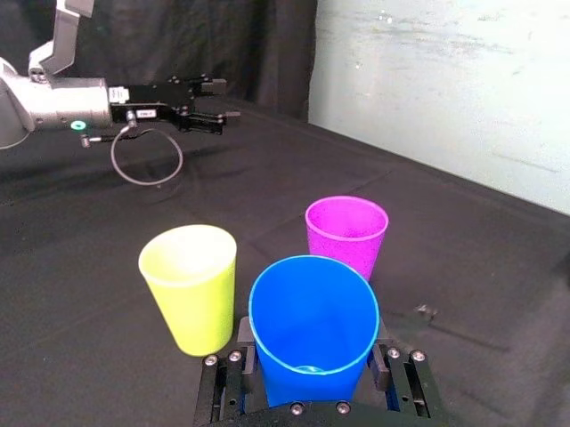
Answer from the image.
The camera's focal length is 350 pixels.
What is the distance between the camera and point (13,237) in meters? 0.387 metres.
distance the blue cup @ (313,325) and point (305,229)
Give it in meters. 0.219 metres.
Determine the additional camera distance of point (299,171) over point (102,370). Give it in meters. 0.284 metres.
Say which is nearer to the lens: the blue cup @ (313,325) or point (496,79). The blue cup @ (313,325).
Depth comparison between point (482,185) and point (438,382): which is farther? Point (482,185).
how far away is point (482,185) from point (299,171)
Give it in meters. 0.262 metres.
distance camera point (305,229)
Give it in meters. 0.404 metres.
